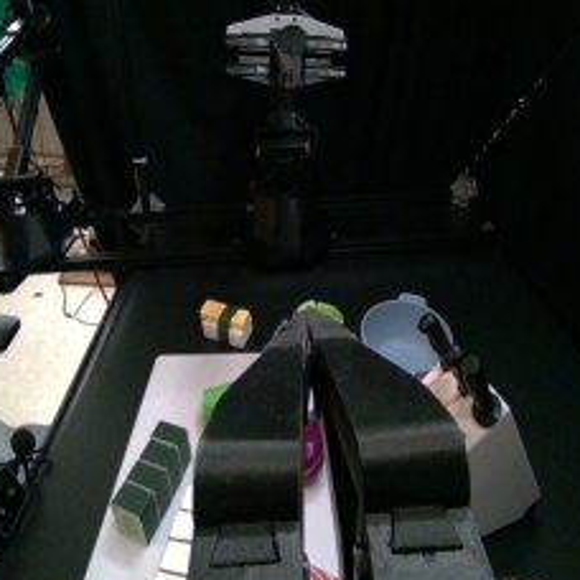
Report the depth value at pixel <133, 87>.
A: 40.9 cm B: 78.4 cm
B

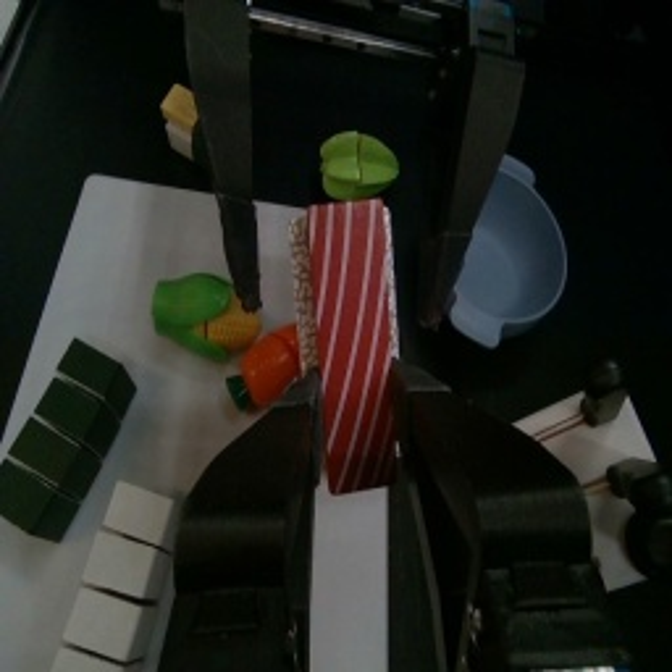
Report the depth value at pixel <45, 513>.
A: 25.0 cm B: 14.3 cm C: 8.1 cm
A

